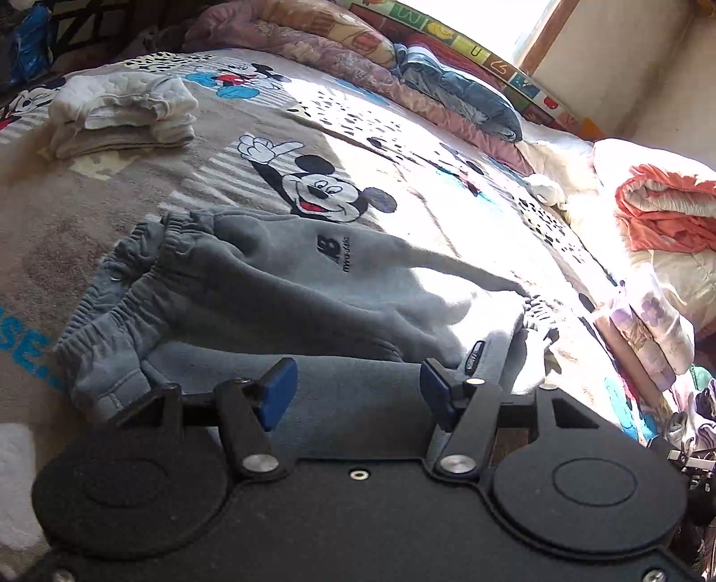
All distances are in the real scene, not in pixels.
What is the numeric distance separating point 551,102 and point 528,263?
1427 mm

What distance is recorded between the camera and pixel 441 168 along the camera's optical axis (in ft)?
2.299

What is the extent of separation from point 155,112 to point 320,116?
1.289 feet

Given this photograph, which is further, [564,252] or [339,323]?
[564,252]

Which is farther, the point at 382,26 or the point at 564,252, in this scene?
the point at 382,26

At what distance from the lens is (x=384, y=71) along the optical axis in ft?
3.407

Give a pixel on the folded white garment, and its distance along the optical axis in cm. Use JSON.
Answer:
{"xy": [125, 112], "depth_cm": 29.8}

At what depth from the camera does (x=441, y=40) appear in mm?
1235

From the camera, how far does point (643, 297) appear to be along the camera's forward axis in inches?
17.54

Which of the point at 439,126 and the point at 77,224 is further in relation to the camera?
the point at 439,126

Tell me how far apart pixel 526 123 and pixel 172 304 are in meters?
1.694

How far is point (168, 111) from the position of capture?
31.9cm

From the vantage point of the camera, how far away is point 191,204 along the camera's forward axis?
29.9 centimetres

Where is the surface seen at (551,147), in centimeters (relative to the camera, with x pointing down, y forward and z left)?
(-58.5, 112.8, -79.5)

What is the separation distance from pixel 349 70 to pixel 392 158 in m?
0.664

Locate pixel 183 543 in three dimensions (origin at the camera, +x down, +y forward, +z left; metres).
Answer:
(0.040, 0.036, 0.028)

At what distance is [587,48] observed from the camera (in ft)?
3.673

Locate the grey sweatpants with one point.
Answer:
(286, 286)

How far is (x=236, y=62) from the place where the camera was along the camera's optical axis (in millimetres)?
746

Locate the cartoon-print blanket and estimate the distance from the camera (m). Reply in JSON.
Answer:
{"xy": [134, 188], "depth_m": 0.276}
